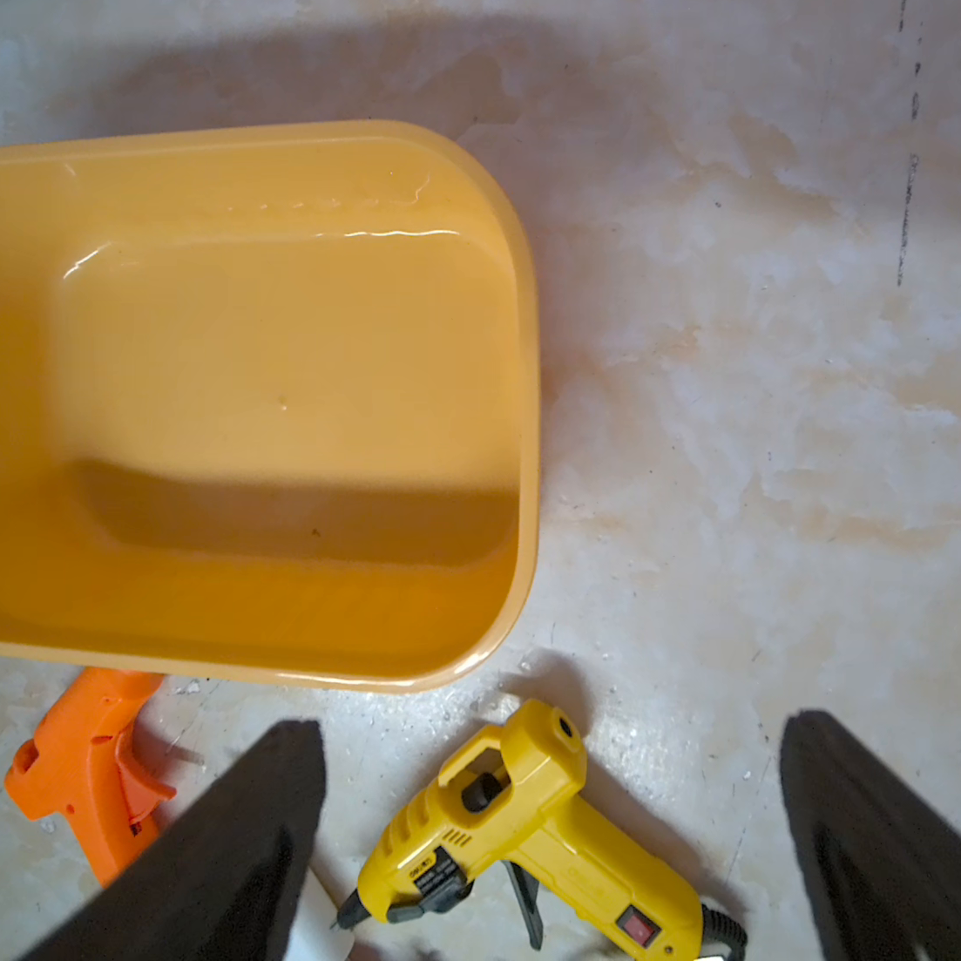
Operator: If the yellow glue gun at (501, 806) and the orange glue gun at (77, 774) traded places, would the orange glue gun at (77, 774) end up to the left or right of the yellow glue gun at (501, 806)?
Robot: right
Operator: If the arm swaps the places of the yellow glue gun at (501, 806) and the orange glue gun at (77, 774), which way does the yellow glue gun at (501, 806) travel in the image, left or right?
Robot: left
